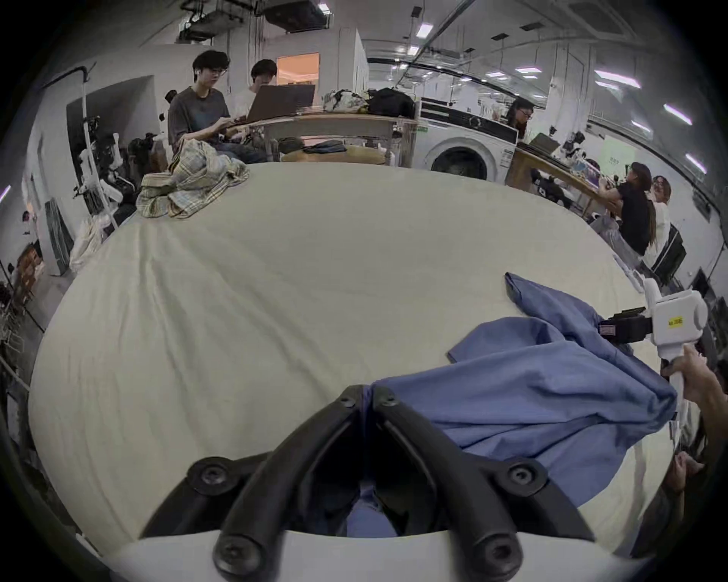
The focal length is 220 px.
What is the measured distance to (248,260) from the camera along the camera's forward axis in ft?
0.899

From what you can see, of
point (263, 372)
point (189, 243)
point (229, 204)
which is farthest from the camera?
point (229, 204)

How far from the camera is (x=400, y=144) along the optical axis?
3.453 ft

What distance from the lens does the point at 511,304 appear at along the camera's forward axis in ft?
0.822

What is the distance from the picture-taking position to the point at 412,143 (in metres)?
0.930

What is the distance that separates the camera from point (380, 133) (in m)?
0.970

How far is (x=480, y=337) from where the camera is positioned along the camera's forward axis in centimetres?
20.6

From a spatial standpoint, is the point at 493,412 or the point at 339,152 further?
the point at 339,152

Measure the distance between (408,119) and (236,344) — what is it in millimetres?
1175

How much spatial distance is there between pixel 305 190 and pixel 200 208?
26.1cm

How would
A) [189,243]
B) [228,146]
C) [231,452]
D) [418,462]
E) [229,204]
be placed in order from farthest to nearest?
[228,146], [229,204], [189,243], [231,452], [418,462]

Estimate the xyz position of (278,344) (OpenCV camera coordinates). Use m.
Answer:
(-0.083, 0.051, 0.194)

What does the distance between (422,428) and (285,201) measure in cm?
46.3

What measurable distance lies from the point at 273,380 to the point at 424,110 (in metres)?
1.202

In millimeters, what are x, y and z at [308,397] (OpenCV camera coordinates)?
(-47, 89, 164)

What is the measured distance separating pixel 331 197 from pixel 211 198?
0.309m

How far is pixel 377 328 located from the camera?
216 mm

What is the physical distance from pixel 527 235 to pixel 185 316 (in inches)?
25.74

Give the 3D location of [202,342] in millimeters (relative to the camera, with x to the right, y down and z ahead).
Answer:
(-172, 54, 185)

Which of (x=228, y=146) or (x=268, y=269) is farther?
(x=228, y=146)

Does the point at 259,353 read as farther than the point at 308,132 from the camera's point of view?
No

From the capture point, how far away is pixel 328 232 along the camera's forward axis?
1.085 feet

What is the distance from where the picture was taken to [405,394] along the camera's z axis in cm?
15.0
